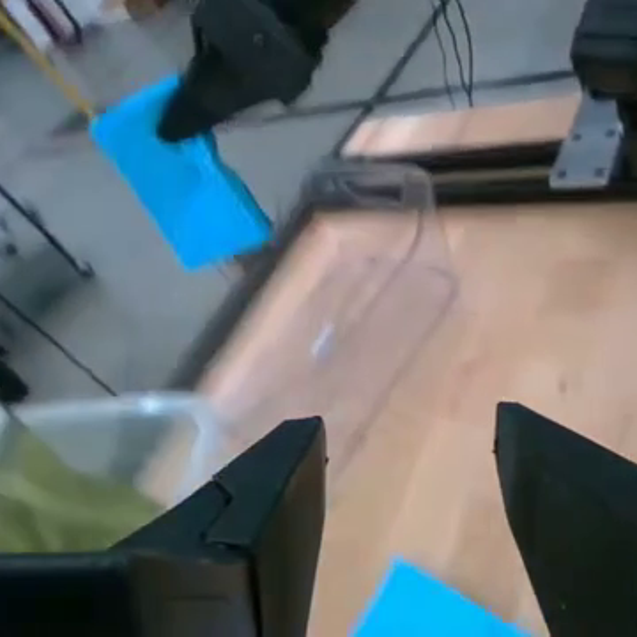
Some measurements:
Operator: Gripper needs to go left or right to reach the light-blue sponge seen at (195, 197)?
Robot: Left.
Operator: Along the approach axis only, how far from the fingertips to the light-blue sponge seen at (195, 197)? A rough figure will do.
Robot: 24 centimetres.
